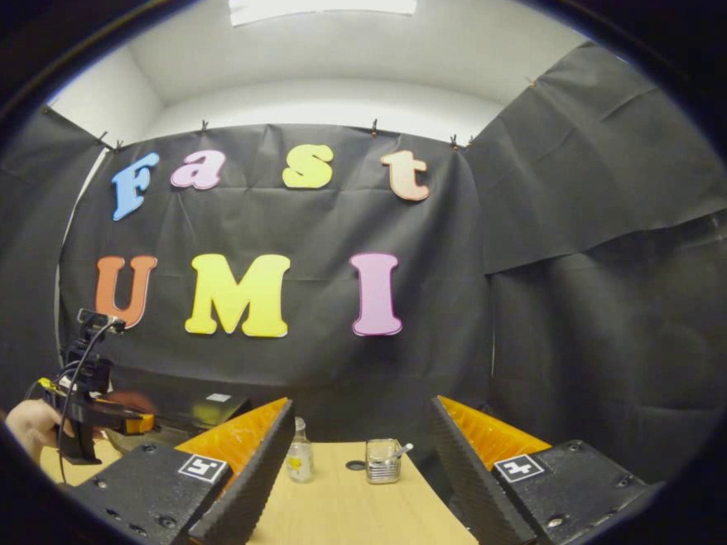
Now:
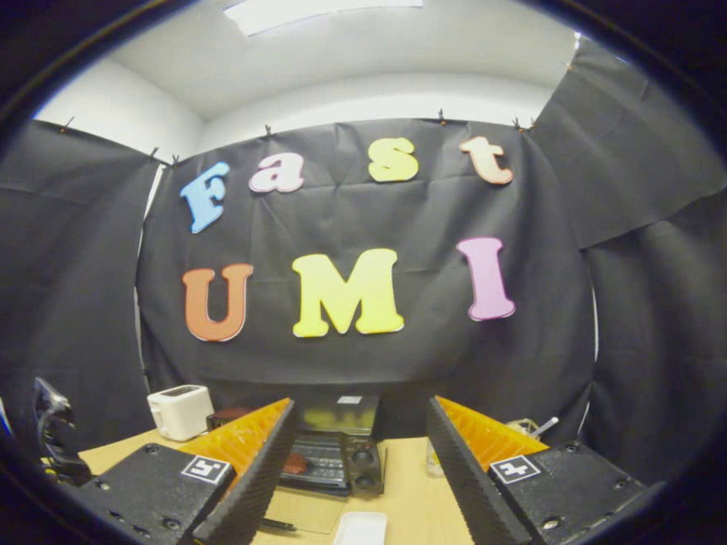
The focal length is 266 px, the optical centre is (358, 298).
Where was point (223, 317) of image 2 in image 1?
[127, 305]
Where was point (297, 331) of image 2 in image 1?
[188, 327]
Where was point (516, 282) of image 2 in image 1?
[409, 300]
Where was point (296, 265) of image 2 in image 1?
[195, 262]
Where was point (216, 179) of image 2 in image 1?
[145, 169]
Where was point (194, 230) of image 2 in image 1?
[115, 217]
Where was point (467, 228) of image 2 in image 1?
[367, 242]
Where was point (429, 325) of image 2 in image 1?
[312, 334]
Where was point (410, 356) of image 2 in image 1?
[290, 363]
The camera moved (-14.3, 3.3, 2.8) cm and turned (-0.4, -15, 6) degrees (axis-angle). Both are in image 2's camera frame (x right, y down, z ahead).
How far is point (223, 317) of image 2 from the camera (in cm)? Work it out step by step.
In image 1: (127, 305)
Lens distortion: too large to triangulate
Estimated depth ≈ 86.2 cm
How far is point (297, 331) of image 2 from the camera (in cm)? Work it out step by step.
In image 1: (188, 327)
Lens distortion: too large to triangulate
Estimated depth ≈ 83.9 cm
